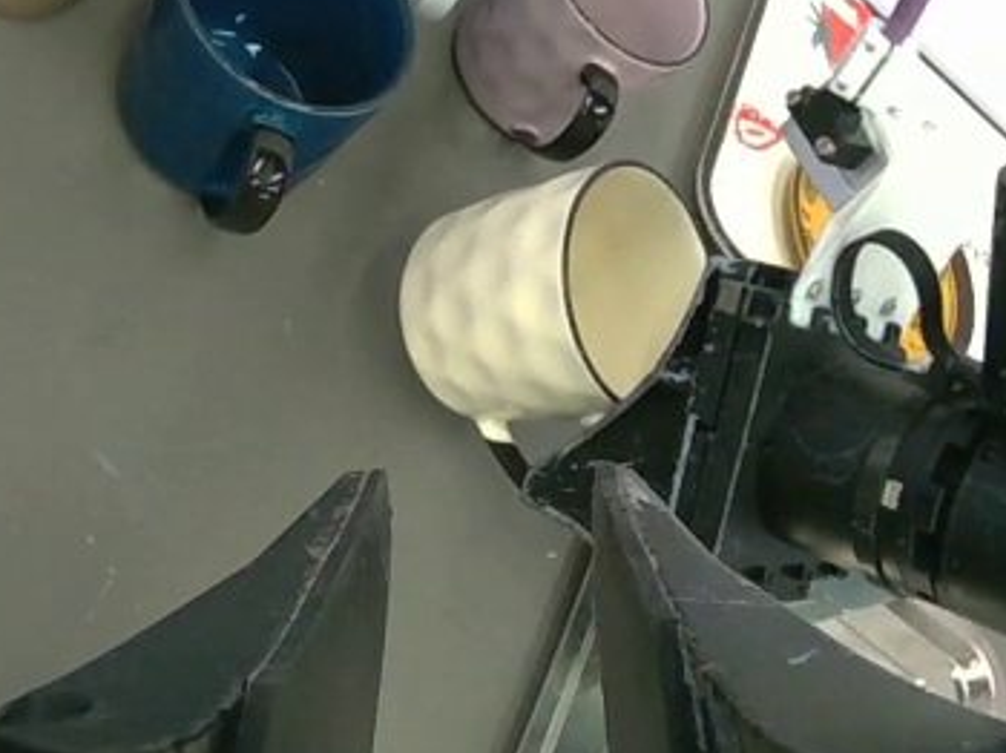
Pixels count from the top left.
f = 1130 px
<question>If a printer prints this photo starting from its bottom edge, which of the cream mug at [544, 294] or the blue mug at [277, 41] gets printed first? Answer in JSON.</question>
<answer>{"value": "the cream mug"}</answer>
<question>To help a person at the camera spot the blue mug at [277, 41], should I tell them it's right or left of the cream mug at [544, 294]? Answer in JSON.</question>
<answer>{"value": "left"}</answer>
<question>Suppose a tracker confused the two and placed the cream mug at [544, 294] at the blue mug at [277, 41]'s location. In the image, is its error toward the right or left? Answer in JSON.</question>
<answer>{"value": "left"}</answer>
